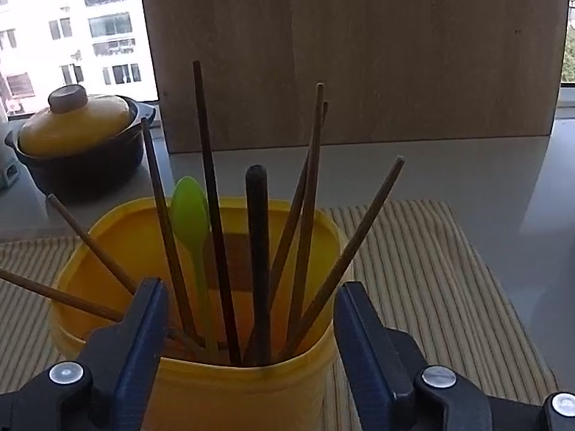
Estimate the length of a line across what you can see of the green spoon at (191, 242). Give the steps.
Actual size ≈ 9.3 cm
Edge pixels: (185, 176), (200, 326)
Size in pixels = √((200 − 185)² + (326 − 176)²) = 151 px
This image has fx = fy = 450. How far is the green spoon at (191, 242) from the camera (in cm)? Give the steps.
Depth = focal length × actual size ÷ size in pixels = 450 × 9.3 ÷ 151 = 27.7 cm
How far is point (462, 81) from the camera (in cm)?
52.8
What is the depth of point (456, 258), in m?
0.387
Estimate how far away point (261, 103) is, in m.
0.562
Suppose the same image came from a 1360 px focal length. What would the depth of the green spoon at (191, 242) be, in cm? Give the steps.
Depth = focal length × actual size ÷ size in pixels = 1360 × 9.3 ÷ 151 = 83.8 cm
